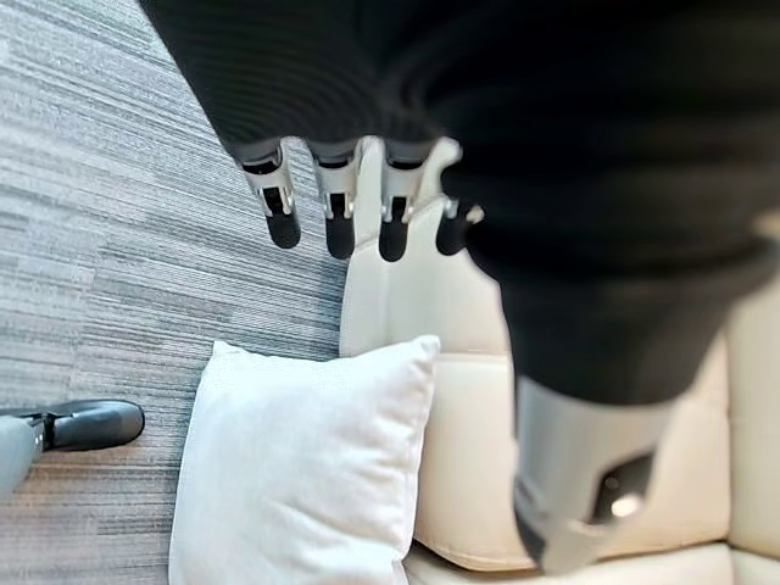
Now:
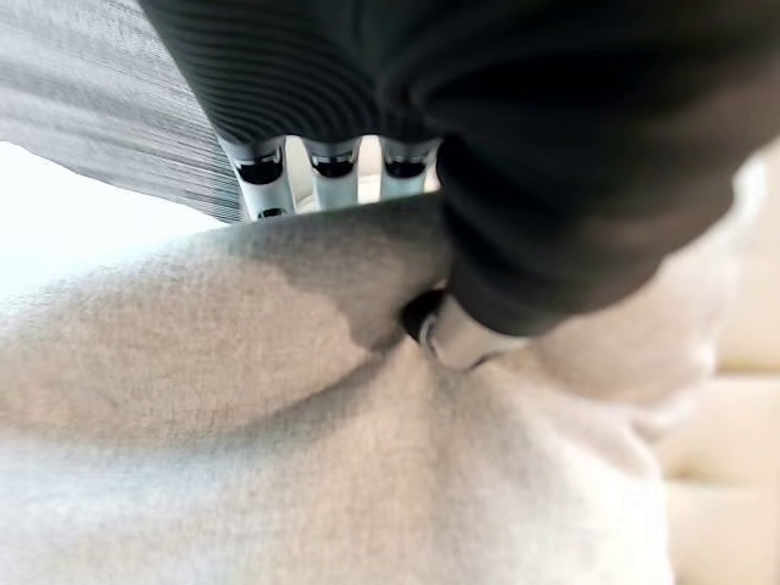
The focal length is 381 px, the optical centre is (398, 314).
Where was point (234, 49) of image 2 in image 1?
on the gripper
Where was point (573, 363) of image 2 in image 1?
out of view
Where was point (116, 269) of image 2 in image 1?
out of view
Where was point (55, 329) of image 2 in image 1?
out of view
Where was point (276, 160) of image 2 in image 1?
on the gripper
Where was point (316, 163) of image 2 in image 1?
on the gripper
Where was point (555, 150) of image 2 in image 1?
on the gripper
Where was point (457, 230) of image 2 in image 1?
on the gripper
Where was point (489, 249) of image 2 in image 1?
on the gripper
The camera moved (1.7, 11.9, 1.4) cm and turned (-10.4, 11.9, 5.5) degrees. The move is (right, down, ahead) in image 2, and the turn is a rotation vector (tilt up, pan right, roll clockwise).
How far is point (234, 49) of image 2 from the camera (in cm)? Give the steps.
Same point in image 1: it moves with the camera, so can't triangulate
Estimated depth ≈ 6.1 cm
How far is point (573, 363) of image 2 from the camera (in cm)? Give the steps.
Same point in image 1: out of view, so can't triangulate
Estimated depth ≈ 12.4 cm
